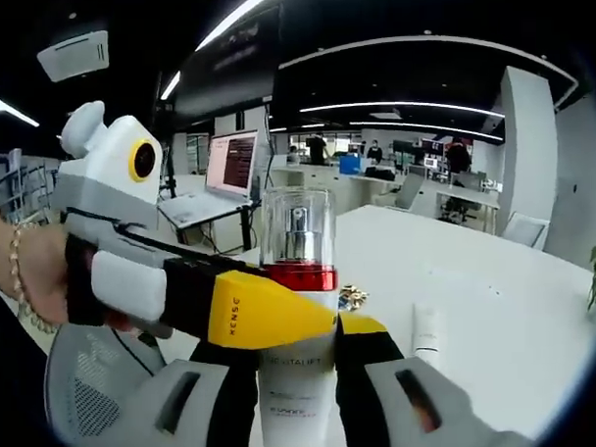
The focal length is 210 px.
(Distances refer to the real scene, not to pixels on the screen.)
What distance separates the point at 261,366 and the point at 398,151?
5762 mm

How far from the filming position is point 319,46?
2203mm

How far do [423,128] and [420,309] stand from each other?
6.04 m

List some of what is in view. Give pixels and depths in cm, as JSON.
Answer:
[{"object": "pump bottle", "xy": [297, 389], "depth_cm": 7.4}]

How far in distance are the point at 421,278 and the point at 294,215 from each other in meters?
0.51

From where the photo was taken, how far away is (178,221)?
1.719ft

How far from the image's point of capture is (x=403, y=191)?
79.17 inches

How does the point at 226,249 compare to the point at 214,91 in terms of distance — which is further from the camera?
the point at 226,249

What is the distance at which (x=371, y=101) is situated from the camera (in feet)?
13.88

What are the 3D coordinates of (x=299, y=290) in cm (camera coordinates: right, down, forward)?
(0.1, 3.0, 8.9)

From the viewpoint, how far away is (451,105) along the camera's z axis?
3.16 meters

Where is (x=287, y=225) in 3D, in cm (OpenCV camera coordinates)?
(-0.5, 0.1, 9.7)

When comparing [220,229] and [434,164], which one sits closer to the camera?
[220,229]

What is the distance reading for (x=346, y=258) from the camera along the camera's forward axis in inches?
23.34

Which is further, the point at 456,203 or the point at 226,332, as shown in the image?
the point at 456,203

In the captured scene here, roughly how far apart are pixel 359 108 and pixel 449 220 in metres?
3.60

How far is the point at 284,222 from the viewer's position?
97mm

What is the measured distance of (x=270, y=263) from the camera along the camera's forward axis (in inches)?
3.84
